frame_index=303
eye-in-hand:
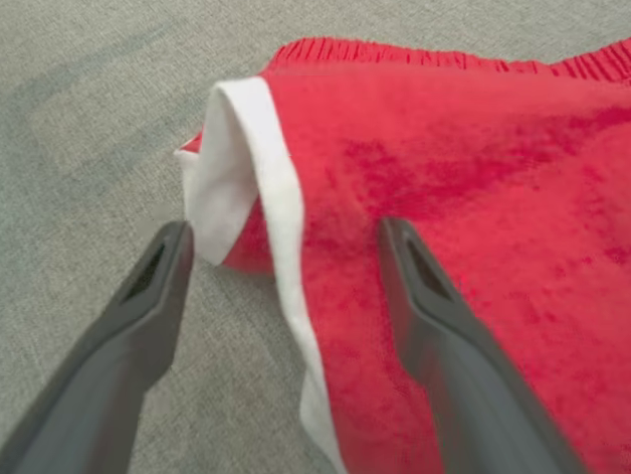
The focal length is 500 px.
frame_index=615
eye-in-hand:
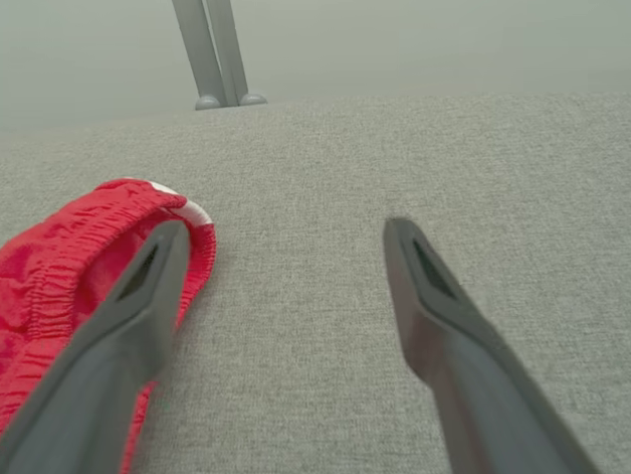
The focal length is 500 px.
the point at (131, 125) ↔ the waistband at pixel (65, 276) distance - 0.250 metres.
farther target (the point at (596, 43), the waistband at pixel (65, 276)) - The point at (596, 43).
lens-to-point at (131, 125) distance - 0.401 metres.
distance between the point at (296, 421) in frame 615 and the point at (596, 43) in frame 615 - 0.645 metres.
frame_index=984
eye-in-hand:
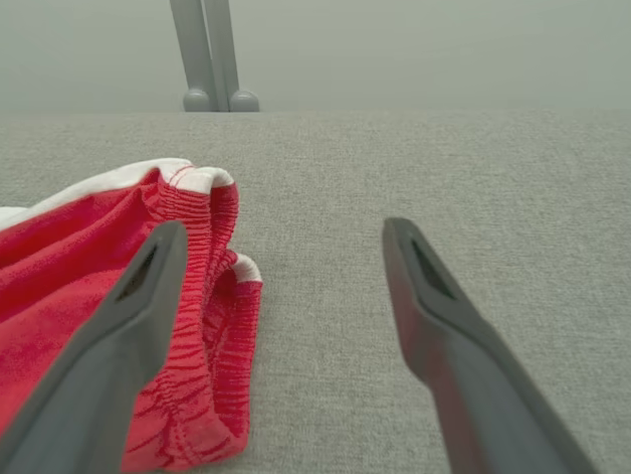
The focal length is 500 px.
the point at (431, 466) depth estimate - 0.185 metres.
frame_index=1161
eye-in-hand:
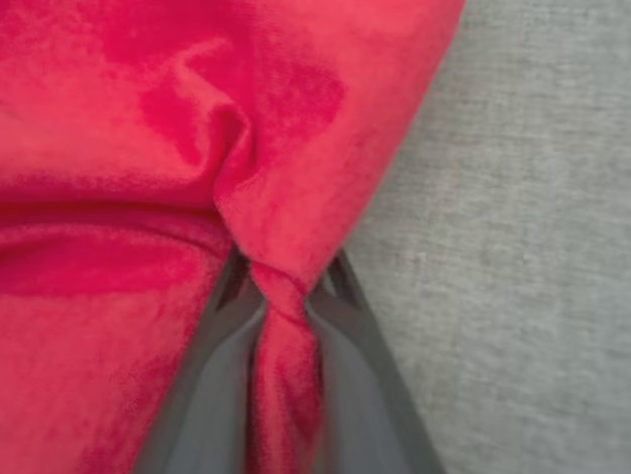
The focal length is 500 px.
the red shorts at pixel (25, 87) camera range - 0.115 metres.
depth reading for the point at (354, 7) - 0.099 metres.
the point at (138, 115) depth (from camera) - 0.109 metres.
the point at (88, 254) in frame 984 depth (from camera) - 0.197 metres.
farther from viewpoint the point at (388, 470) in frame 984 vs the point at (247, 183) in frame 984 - The point at (247, 183) in frame 984.
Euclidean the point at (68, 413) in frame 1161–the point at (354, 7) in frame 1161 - 0.095 metres.
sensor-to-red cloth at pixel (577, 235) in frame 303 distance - 0.123 metres.
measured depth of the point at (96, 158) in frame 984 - 0.325 metres.
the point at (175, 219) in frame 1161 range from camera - 0.104 metres.
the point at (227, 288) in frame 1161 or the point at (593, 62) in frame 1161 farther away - The point at (593, 62) in frame 1161.
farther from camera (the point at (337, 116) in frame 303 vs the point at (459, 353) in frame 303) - The point at (337, 116) in frame 303.
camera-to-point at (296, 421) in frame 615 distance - 0.193 metres.
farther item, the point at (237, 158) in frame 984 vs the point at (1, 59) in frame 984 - The point at (1, 59) in frame 984.
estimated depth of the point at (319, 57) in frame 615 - 0.650 metres.
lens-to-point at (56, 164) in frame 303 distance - 0.192 metres.
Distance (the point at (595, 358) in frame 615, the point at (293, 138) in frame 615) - 0.220 metres.
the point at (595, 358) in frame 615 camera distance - 0.202 metres.
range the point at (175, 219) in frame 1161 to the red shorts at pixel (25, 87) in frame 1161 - 0.055 metres.
